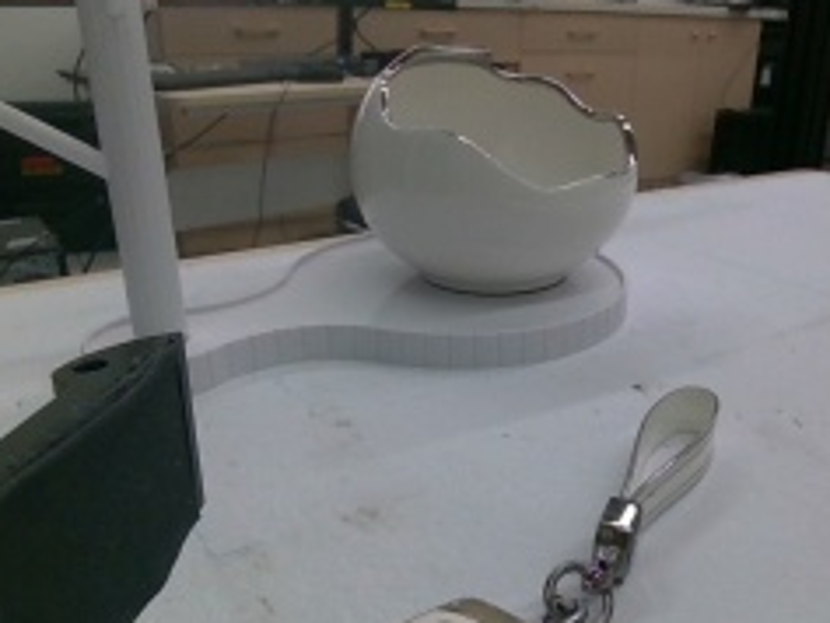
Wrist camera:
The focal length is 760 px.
[request] Tell me how wide the white egg-shaped bowl is.
[reply] 0.126 m
[request] How far from the upright branched post near (127, 117) is the white egg-shaped bowl near (495, 169)?
[reply] 0.136 m
[request] What's the distance to the upright branched post from the camera position?
[reply] 0.260 m
